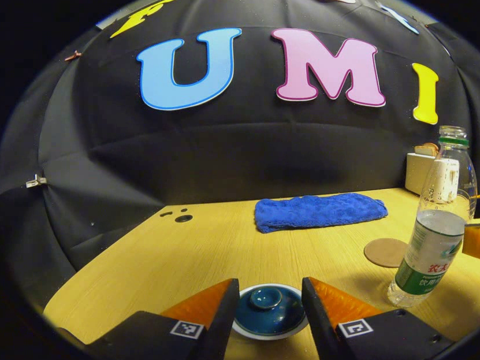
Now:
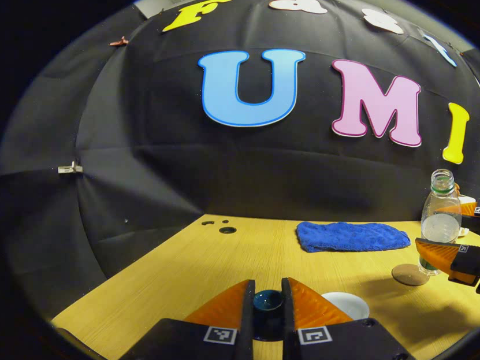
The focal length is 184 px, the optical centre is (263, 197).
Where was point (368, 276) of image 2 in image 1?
[331, 255]
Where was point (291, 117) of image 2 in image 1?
[231, 90]
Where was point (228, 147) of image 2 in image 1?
[171, 133]
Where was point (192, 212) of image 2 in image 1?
[153, 206]
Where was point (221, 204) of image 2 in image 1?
[180, 193]
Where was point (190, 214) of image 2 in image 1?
[152, 208]
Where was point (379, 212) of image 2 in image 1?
[351, 182]
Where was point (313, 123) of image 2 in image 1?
[257, 94]
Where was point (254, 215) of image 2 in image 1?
[212, 199]
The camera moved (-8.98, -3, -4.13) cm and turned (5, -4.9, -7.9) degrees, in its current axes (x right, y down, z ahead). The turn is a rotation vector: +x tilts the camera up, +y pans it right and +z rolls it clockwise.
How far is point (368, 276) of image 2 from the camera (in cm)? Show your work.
In image 1: (331, 255)
Lens distortion: too large to triangulate
Depth ≈ 29.8 cm
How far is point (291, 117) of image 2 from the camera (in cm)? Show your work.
In image 1: (231, 90)
Lens distortion: too large to triangulate
Depth ≈ 48.9 cm
